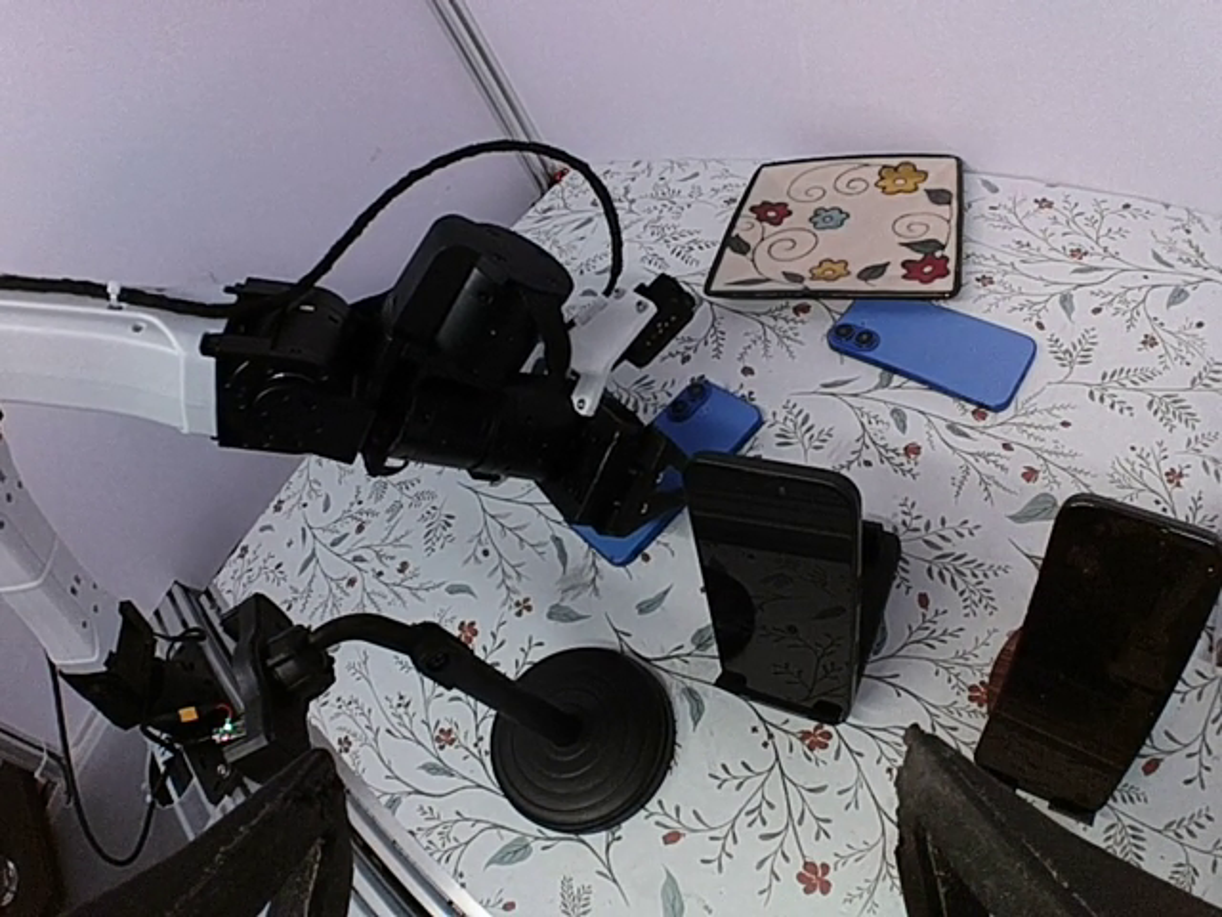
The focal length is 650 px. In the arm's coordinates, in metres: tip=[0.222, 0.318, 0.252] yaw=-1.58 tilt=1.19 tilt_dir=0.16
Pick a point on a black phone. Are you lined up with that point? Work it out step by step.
Black phone: at (774, 524)
Spot straight below the gripper: (819, 866)
Error right in the image ~ 0.018 m, ignoring height (the point only appears left of the landing spot because of the viewpoint)
Error up in the image ~ 0.115 m
Image right, in the arm's axes = (cos(yaw), sin(yaw)) = (cos(-1.58), sin(-1.58)) = (-0.009, -1.000)
Image up, in the arm's axes = (-sin(yaw), cos(yaw)) = (1.000, -0.009)
Move = error right * image right + error up * image up = 0.018 * (-0.009, -1.000) + 0.115 * (1.000, -0.009) = (0.115, -0.019) m
Goal = tip + move = (0.222, 0.318) + (0.115, -0.019) = (0.337, 0.299) m
Length of the move = sqrt(0.115**2 + (-0.019)**2) = 0.117 m
Lined up (within 0.02 m)? 0.117 >= 0.02, so no
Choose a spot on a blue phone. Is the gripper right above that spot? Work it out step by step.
Blue phone: at (707, 419)
Spot straight below the gripper: (819, 866)
Error right in the image ~ -0.028 m
Error up in the image ~ 0.298 m
Image right, in the arm's axes = (cos(yaw), sin(yaw)) = (cos(-1.58), sin(-1.58)) = (-0.009, -1.000)
Image up, in the arm's axes = (-sin(yaw), cos(yaw)) = (1.000, -0.009)
Move = error right * image right + error up * image up = -0.028 * (-0.009, -1.000) + 0.298 * (1.000, -0.009) = (0.298, 0.025) m
Goal = tip + move = (0.222, 0.318) + (0.298, 0.025) = (0.520, 0.343) m
Length of the move = sqrt(0.298**2 + 0.025**2) = 0.299 m
Lined up (within 0.02 m)? 0.299 >= 0.02, so no
